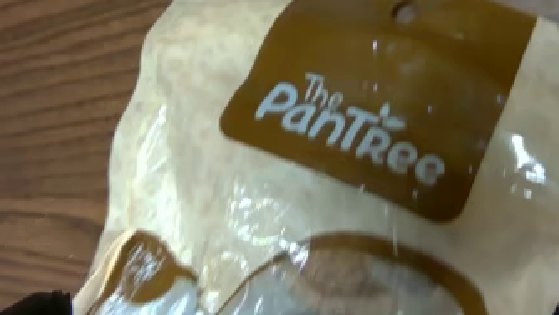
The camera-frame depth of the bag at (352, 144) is 14 centimeters.
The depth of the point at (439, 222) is 14 centimeters.
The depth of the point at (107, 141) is 20 centimeters.
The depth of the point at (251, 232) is 15 centimeters.
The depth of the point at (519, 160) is 13 centimeters.
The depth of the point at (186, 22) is 17 centimeters.
